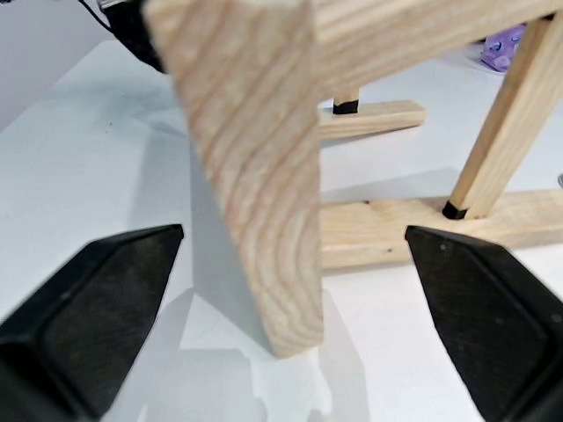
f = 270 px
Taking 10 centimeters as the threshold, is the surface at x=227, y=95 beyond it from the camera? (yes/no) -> No.
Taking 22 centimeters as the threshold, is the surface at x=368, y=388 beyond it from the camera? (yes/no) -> No.
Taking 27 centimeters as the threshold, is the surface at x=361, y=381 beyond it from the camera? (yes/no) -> No.
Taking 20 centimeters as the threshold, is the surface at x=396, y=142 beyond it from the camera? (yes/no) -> Yes.
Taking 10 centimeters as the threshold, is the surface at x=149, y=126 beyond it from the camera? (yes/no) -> Yes.
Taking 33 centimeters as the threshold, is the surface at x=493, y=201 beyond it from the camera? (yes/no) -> No.
